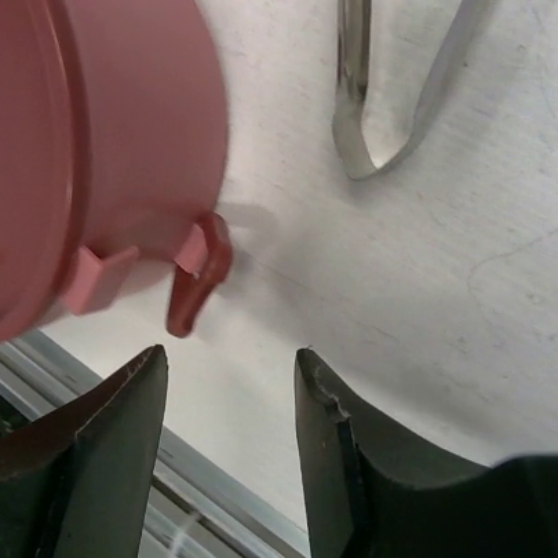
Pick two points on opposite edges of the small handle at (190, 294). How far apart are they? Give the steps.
Actual size ≈ 4.2 cm
Edge pixels: (172, 334), (224, 222)
Apparent size = √((224 - 172)² + (334 - 222)²) = 123 px
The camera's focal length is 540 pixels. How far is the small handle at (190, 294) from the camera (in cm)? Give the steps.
Distance from the camera = focal length × actual size / apparent size = 540 × 4.2 / 123 = 18.4 cm
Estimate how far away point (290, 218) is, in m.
0.184
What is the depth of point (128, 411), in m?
0.105
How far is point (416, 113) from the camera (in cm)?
15.4
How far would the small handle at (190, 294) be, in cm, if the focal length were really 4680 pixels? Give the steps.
Distance from the camera = focal length × actual size / apparent size = 4680 × 4.2 / 123 = 159.8 cm
